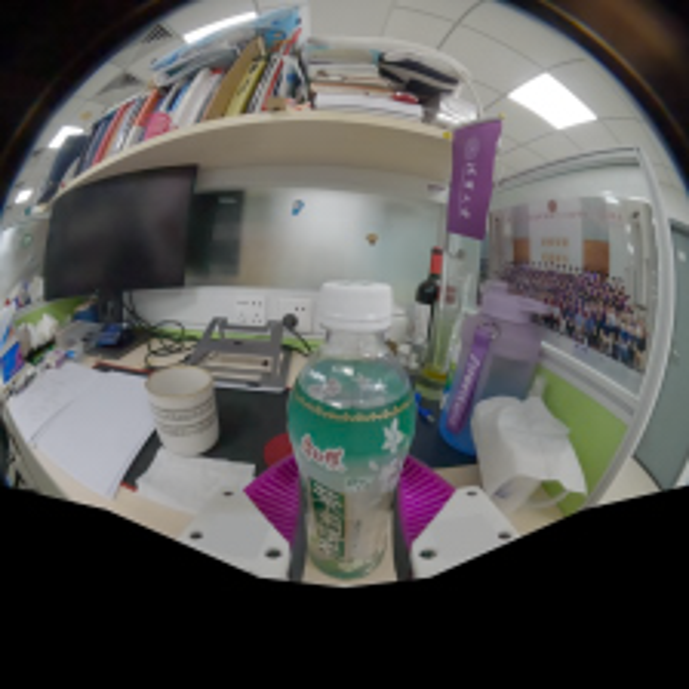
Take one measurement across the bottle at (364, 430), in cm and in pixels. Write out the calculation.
True span ~ 4.7 cm
Edges: (290, 430), (413, 430)
Span in the image = 413 - 290 = 123 px
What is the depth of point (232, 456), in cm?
28.1
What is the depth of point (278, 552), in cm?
6.3
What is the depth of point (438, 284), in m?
0.576
